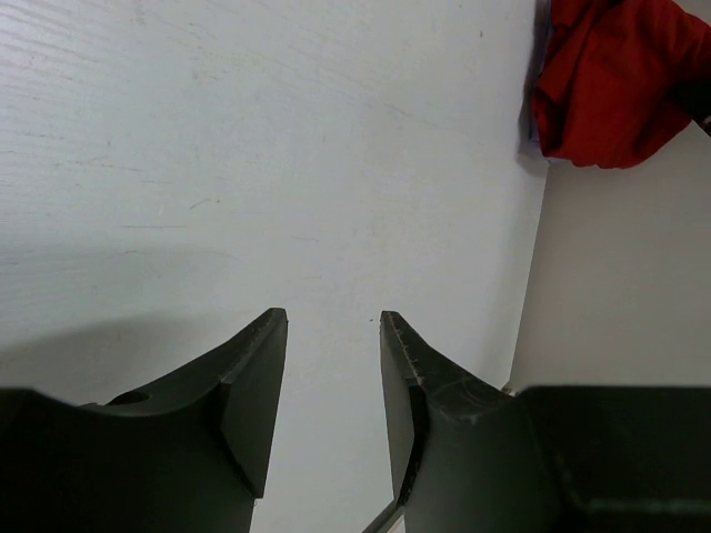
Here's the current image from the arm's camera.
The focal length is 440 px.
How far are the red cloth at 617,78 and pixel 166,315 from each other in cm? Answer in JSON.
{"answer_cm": 63.1}
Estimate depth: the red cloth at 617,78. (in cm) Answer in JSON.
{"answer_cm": 56.3}
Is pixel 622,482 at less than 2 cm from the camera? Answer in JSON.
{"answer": false}
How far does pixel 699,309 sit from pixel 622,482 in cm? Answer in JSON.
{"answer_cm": 81.3}
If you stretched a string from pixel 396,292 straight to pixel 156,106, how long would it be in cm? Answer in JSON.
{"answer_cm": 24.5}
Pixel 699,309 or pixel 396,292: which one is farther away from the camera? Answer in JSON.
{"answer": "pixel 699,309"}
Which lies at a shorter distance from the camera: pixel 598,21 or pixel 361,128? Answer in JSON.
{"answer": "pixel 361,128"}
